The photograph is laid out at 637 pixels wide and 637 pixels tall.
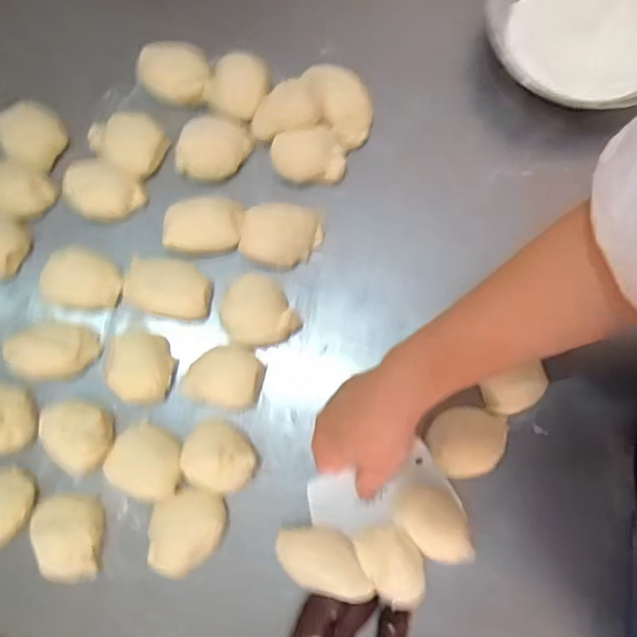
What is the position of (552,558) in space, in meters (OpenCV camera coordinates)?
(0.210, 0.216, 0.511)

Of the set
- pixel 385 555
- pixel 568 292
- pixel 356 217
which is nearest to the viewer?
pixel 568 292

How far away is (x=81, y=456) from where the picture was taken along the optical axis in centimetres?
48.7

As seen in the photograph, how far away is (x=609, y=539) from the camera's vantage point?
20.07 inches

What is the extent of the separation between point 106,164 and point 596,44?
0.488 meters

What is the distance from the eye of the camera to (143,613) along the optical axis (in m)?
0.498

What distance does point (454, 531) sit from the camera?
474 millimetres

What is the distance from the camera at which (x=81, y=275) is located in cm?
52.2

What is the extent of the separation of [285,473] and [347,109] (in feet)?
1.145

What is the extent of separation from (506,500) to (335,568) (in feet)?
0.590

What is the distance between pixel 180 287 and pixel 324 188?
174 mm

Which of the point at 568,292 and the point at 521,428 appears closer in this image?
the point at 568,292

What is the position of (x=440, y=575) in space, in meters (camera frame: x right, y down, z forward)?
(0.109, 0.231, 0.510)

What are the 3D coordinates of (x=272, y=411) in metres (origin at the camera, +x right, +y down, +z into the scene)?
(-0.043, 0.086, 0.522)

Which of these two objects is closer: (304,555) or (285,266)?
(304,555)

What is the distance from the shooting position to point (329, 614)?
47.2 cm

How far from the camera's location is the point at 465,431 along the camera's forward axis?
1.574 ft

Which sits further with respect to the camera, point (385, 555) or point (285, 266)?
point (285, 266)

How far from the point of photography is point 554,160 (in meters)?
0.533

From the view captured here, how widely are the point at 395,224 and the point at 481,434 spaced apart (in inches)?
8.68

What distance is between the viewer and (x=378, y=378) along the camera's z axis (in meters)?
0.407

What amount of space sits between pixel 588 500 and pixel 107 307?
484mm

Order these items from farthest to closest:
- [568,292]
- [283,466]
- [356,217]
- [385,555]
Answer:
[356,217]
[283,466]
[385,555]
[568,292]
